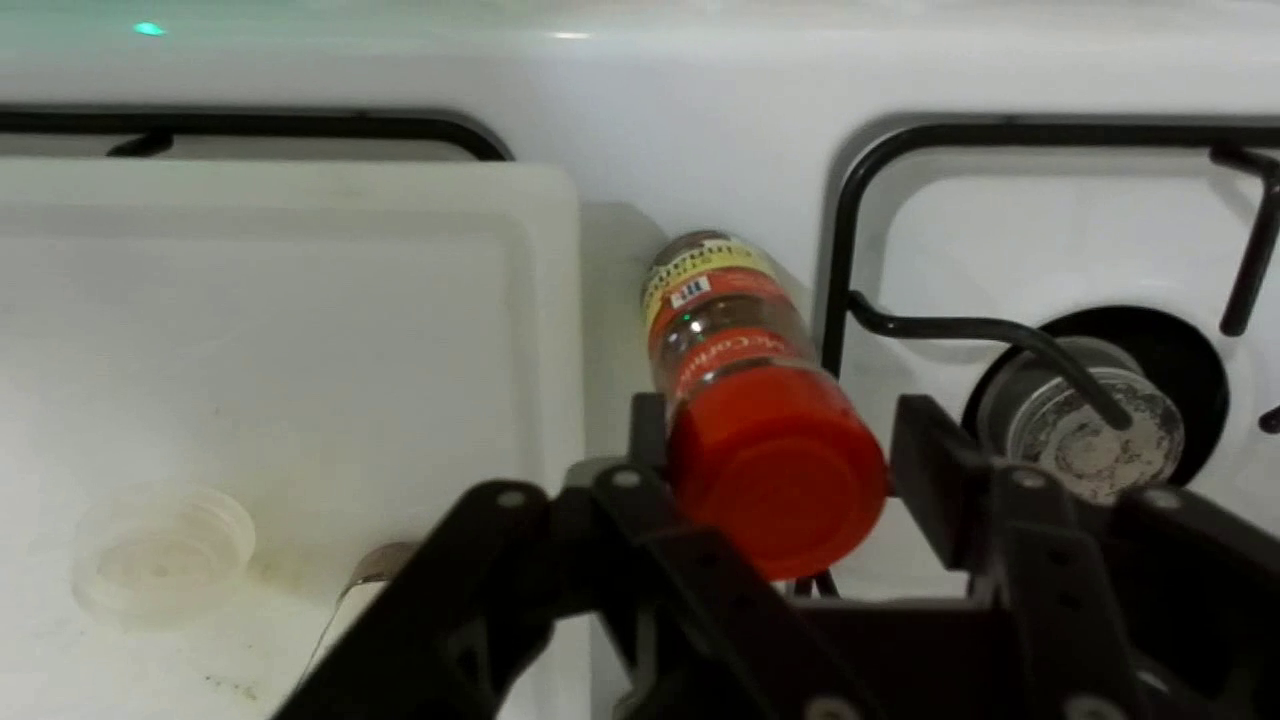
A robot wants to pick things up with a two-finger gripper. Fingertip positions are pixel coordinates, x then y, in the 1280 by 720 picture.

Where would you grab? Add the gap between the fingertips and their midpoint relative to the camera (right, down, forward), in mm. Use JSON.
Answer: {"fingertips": [[188, 476], [192, 626]], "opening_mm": 61, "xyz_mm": [-146, 62, 235]}

